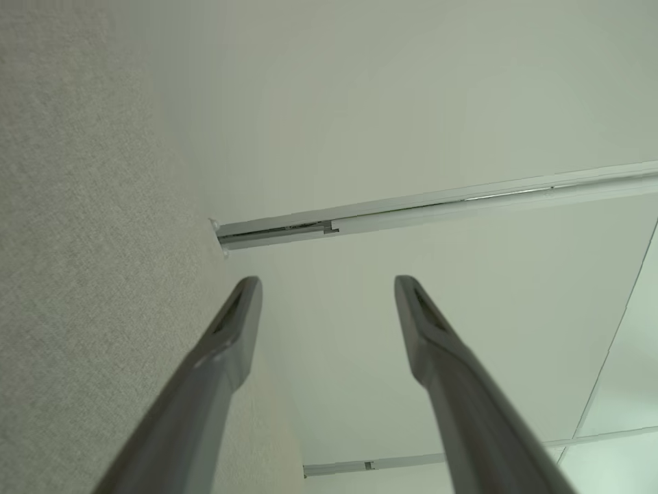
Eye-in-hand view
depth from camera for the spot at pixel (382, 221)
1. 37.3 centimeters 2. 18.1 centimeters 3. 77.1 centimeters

3

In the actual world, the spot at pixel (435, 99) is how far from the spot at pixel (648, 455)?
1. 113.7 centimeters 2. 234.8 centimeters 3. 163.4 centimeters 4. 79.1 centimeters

3

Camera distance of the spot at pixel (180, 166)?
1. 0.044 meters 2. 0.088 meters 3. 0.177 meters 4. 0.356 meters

4

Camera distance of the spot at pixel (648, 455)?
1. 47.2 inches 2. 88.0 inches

1

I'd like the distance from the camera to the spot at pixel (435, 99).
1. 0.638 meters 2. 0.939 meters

1

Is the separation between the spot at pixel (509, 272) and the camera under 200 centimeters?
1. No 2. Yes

2

